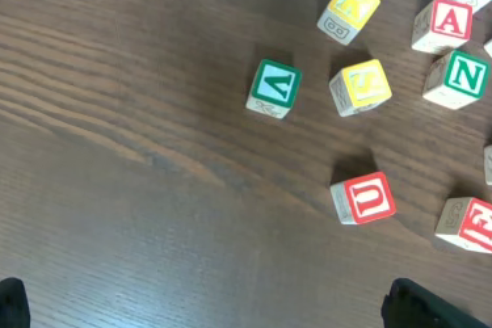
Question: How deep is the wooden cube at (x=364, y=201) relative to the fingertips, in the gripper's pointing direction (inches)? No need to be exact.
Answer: Something like 7 inches.

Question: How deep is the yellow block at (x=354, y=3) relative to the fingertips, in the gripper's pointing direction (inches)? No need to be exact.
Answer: Something like 10 inches.

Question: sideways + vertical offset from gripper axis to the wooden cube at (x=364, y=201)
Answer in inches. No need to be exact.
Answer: Aligning the claw with the wooden cube at (x=364, y=201) in the gripper frame takes 4 inches to the right and 3 inches down.

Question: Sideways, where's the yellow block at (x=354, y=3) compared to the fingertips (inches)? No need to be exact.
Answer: Maybe 4 inches to the right.

